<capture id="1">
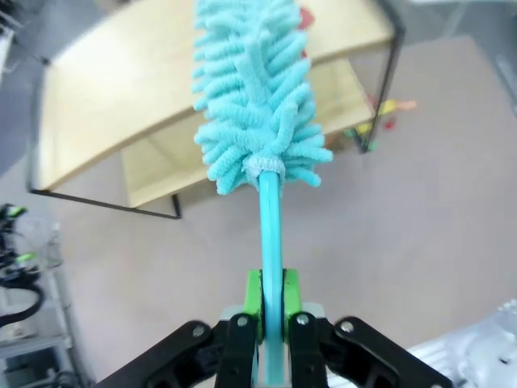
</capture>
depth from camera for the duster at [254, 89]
0.142 meters
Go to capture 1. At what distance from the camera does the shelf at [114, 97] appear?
0.263 meters
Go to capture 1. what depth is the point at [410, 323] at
0.463 meters
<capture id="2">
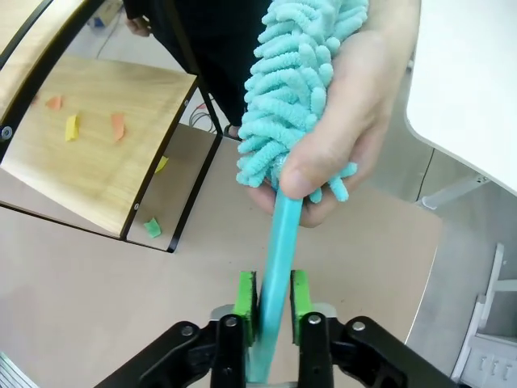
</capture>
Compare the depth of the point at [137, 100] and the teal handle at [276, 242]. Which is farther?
the point at [137, 100]
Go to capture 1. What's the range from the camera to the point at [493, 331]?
0.485 meters
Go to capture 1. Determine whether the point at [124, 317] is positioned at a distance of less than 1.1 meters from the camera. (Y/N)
Y
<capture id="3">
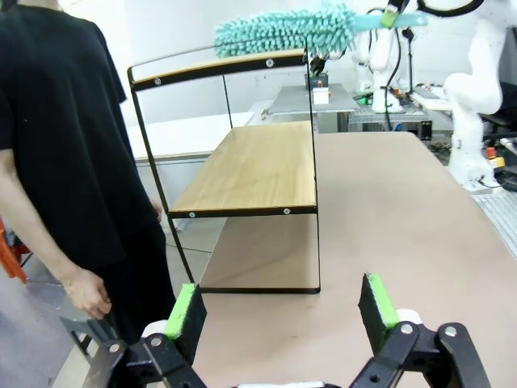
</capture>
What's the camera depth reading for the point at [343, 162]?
0.847 meters
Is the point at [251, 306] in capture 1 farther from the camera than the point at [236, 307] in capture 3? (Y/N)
N
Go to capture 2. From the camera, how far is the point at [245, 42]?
0.615 meters
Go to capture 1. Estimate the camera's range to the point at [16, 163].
2.111 meters
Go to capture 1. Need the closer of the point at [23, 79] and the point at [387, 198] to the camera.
the point at [387, 198]
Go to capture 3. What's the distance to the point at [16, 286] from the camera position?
1.693 meters
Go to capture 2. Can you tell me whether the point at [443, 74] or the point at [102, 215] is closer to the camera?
the point at [102, 215]
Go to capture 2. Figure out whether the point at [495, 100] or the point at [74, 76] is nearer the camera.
the point at [74, 76]
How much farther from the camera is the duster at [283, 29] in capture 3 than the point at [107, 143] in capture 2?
0.184 meters
